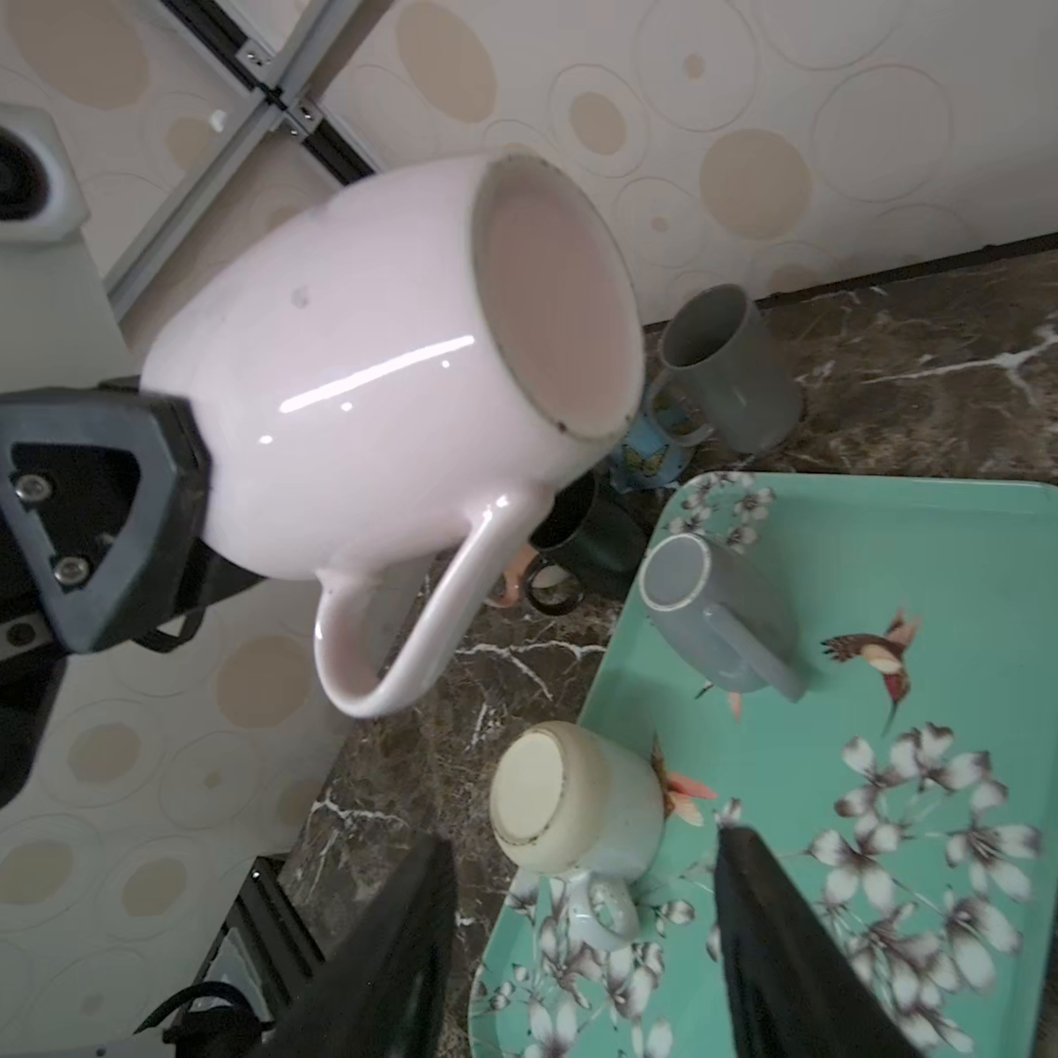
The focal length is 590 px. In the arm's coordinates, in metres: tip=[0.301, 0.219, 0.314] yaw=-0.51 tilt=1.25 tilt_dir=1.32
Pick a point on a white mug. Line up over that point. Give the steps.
White mug: pixel (406, 361)
Where the gripper would land: (979, 997)
Gap right in the image ≈ 0.004 m
Gap up in the image ≈ 0.061 m
Image right, in the arm's axes = (cos(yaw), sin(yaw)) = (cos(-0.51), sin(-0.51)) = (0.873, -0.488)
Image up, in the arm's axes = (-sin(yaw), cos(yaw)) = (0.488, 0.873)
Move = gap right × image right + gap up × image up = 0.004 × (0.873, -0.488) + 0.061 × (0.488, 0.873) = (0.033, 0.051) m
Target = tip + move = (0.301, 0.219) + (0.033, 0.051) = (0.334, 0.270) m
Distance to move = √(0.033² + 0.051²) = 0.061 m
Already lined up (within 0.02 m)? 0.061 ≥ 0.02, so no
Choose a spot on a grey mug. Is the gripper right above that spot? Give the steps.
Grey mug: pixel (718, 611)
Where the gripper would land: (979, 997)
Gap right in the image ≈ -0.059 m
Gap up in the image ≈ 0.171 m
Image right, in the arm's axes = (cos(yaw), sin(yaw)) = (cos(-0.51), sin(-0.51)) = (0.873, -0.488)
Image up, in the arm's axes = (-sin(yaw), cos(yaw)) = (0.488, 0.873)
Move = gap right × image right + gap up × image up = -0.059 × (0.873, -0.488) + 0.171 × (0.488, 0.873) = (0.032, 0.178) m
Target = tip + move = (0.301, 0.219) + (0.032, 0.178) = (0.333, 0.397) m
Distance to move = √(0.032² + 0.178²) = 0.181 m
Lined up (within 0.02 m)? 0.181 ≥ 0.02, so no
